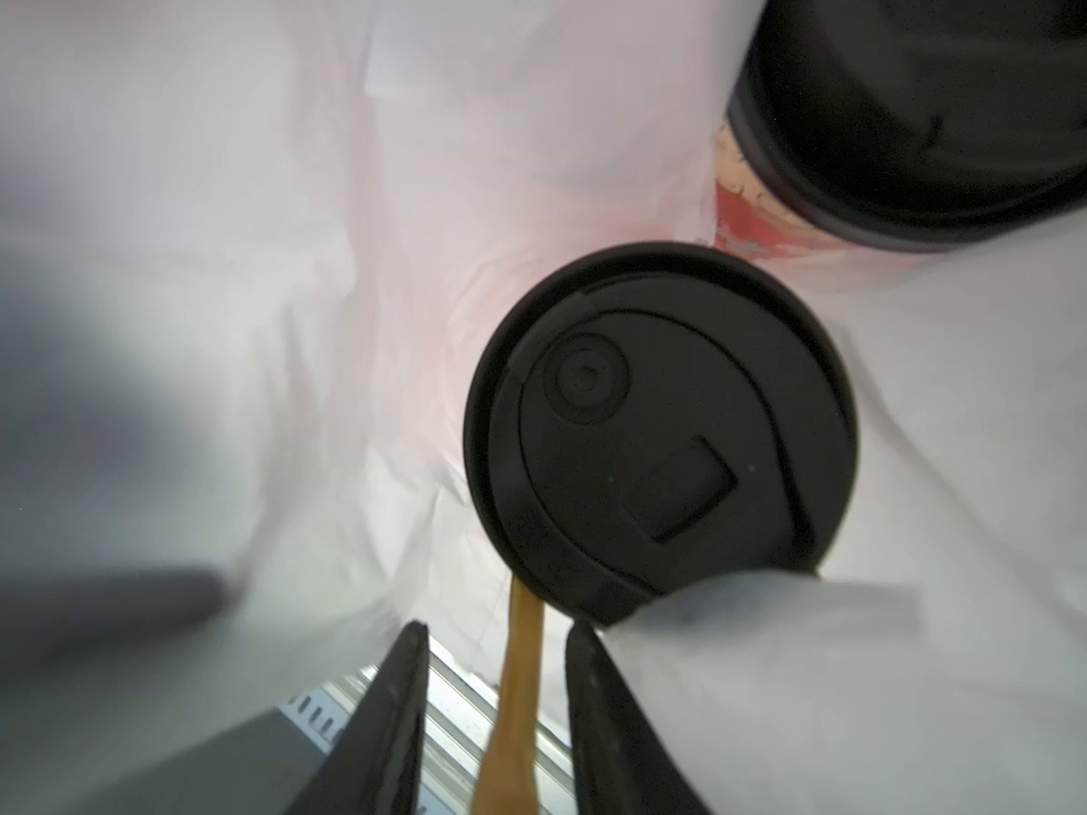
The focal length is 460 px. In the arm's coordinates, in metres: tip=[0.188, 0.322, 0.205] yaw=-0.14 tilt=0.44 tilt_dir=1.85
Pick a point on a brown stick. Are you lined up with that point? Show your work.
Brown stick: at (516, 705)
Where the gripper would land: (507, 615)
Error right in the picture ≈ 0.005 m
Error up in the picture ≈ -0.010 m
Picture right, in the arm's axes = (cos(yaw), sin(yaw)) = (cos(-0.14), sin(-0.14)) = (0.990, -0.140)
Picture up, in the arm's axes = (-sin(yaw), cos(yaw)) = (0.140, 0.990)
Move = error right · picture right + error up · picture up = 0.005 · (0.990, -0.140) + (-0.010) · (0.140, 0.990) = (0.004, -0.011) m
Goal = tip + move = (0.188, 0.322) + (0.004, -0.011) = (0.192, 0.311) m
Length of the move = √(0.004² + (-0.011)²) = 0.012 m
Lined up (within 0.02 m)? 0.012 < 0.02, so yes
